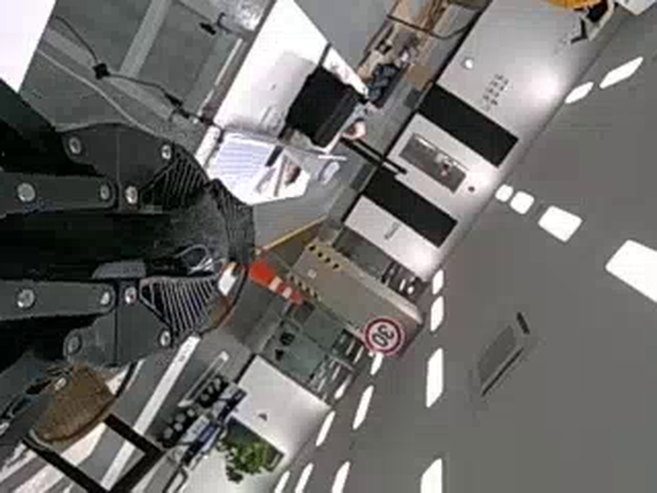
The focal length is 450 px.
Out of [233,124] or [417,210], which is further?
[417,210]

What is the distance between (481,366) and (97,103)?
3802 mm

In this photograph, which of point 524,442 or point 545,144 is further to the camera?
point 545,144

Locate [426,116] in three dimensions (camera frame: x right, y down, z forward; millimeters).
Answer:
(1820, -2427, 8125)

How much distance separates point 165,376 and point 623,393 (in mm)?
4491

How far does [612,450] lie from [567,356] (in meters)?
0.942

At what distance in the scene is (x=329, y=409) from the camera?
9274 millimetres

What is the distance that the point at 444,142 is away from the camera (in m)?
8.169

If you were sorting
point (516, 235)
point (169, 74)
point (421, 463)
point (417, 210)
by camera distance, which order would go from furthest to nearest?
1. point (417, 210)
2. point (516, 235)
3. point (421, 463)
4. point (169, 74)

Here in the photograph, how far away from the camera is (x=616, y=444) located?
6.872 feet

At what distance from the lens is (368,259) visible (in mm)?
8793

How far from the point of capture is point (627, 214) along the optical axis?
3.416 m

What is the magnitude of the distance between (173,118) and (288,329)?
8252mm

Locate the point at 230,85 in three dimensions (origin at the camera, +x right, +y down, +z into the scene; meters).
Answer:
(-0.215, -0.360, 1.004)

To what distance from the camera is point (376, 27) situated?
3.947m

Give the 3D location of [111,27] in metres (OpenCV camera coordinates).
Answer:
(-0.761, -0.775, 1.612)

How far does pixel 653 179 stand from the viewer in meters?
3.365

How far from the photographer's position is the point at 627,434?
208.1 centimetres

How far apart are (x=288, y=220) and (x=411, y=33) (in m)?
2.753

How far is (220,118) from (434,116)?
303.07 inches

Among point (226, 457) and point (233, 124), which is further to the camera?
point (226, 457)

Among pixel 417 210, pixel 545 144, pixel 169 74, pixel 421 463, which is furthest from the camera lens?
pixel 417 210

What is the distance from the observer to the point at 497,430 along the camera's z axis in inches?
126.63
